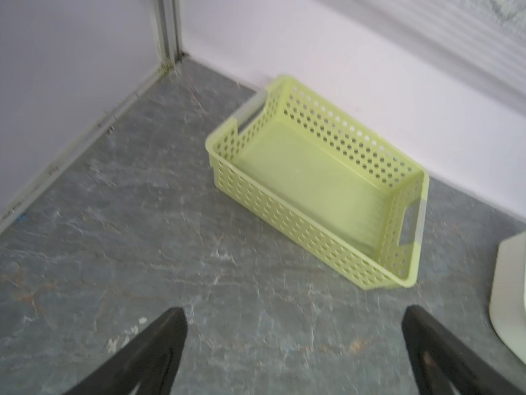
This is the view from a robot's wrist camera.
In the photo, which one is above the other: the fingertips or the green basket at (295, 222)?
In the photo, the green basket at (295, 222) is above the fingertips.
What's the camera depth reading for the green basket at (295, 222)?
The range from the camera to the green basket is 28.4cm.
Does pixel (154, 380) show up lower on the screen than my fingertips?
Yes.
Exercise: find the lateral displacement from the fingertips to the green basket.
The lateral move that lines the hand up with the green basket is 1.0cm to the right.
